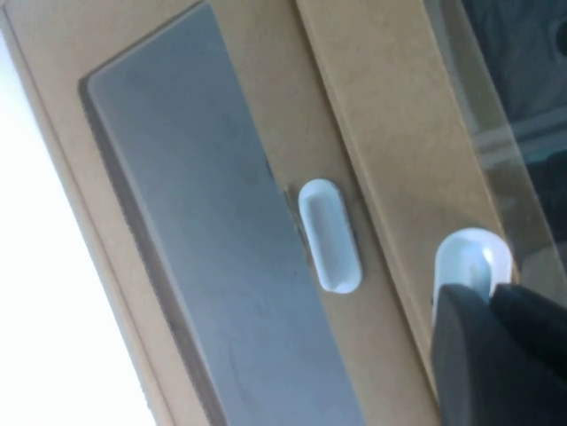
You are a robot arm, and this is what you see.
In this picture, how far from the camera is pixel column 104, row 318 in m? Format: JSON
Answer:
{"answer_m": 0.241}
